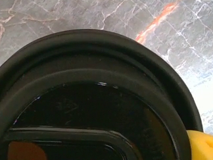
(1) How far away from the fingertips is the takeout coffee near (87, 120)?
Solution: 0.017 meters, roughly.
